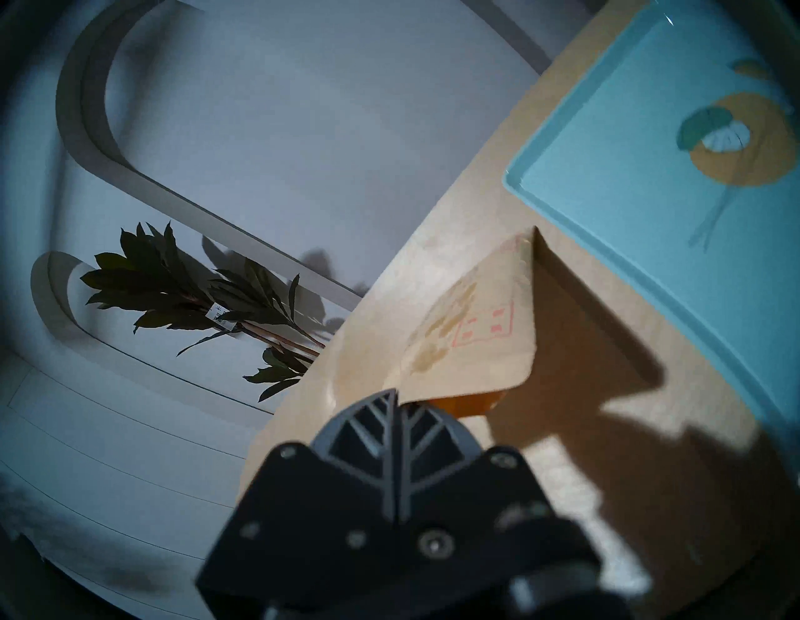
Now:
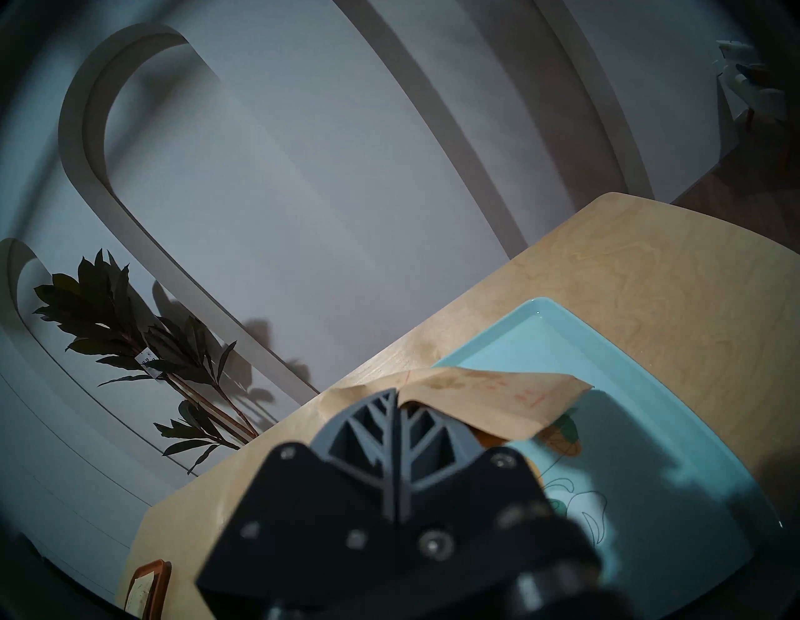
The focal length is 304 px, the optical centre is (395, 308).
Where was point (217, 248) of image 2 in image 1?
[252, 187]
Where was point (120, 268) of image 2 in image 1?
[163, 233]
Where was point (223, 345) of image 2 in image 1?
[287, 282]
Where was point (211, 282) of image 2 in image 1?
[257, 226]
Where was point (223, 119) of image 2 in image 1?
[219, 53]
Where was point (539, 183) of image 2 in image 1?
[573, 27]
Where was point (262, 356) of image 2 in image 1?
[328, 287]
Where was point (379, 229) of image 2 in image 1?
[413, 108]
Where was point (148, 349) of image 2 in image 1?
[216, 304]
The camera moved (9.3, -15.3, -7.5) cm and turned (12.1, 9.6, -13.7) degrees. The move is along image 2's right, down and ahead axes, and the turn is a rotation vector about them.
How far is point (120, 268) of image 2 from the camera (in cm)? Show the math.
In image 1: (163, 233)
Lens distortion: too large to triangulate
Depth by eye ≈ 119.2 cm
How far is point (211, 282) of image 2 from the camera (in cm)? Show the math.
In image 1: (257, 226)
Lens distortion: too large to triangulate
Depth by eye ≈ 147.4 cm
